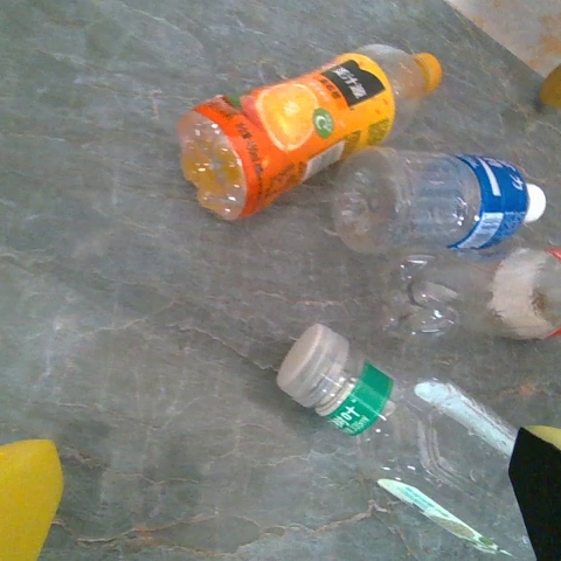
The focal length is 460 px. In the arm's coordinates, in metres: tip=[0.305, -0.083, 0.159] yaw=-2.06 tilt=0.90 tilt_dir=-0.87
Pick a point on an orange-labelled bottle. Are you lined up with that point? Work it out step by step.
Orange-labelled bottle: at (296, 123)
Spot straight below the gripper: (156, 454)
Offset right in the image ≈ 0.048 m
Offset up in the image ≈ 0.165 m
Image right, in the arm's axes = (cos(yaw), sin(yaw)) = (cos(-2.06), sin(-2.06)) = (-0.470, -0.883)
Image up, in the arm's axes = (-sin(yaw), cos(yaw)) = (0.883, -0.470)
Move = offset right × image right + offset up × image up = 0.048 × (-0.470, -0.883) + 0.165 × (0.883, -0.470) = (0.123, -0.120) m
Target = tip + move = (0.305, -0.083) + (0.123, -0.120) = (0.428, -0.203) m
Length of the move = √(0.123² + (-0.120)²) = 0.172 m
Lined up (within 0.02 m)? 0.172 ≥ 0.02, so no
